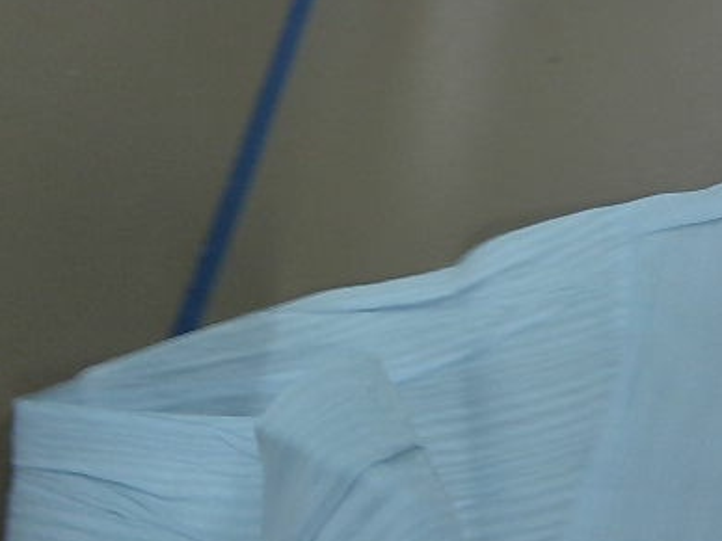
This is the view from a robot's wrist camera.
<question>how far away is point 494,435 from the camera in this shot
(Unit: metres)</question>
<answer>Looks like 0.335 metres.</answer>
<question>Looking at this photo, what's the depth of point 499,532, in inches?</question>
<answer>12.7 inches or so.</answer>
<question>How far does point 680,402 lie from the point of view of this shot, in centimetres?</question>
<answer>The camera is 34.2 centimetres from point 680,402.</answer>
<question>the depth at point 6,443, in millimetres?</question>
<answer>329 millimetres from the camera.</answer>
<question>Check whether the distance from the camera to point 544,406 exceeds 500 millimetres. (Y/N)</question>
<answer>N</answer>
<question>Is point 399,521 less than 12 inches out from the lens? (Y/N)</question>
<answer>Y</answer>
